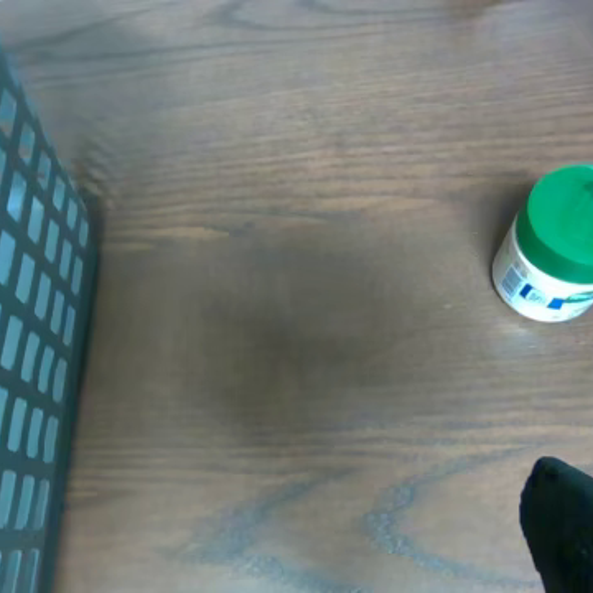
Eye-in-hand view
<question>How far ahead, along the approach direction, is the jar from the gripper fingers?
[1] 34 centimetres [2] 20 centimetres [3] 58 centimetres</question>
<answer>[2]</answer>
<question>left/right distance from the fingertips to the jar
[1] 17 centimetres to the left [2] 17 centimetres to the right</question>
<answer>[2]</answer>
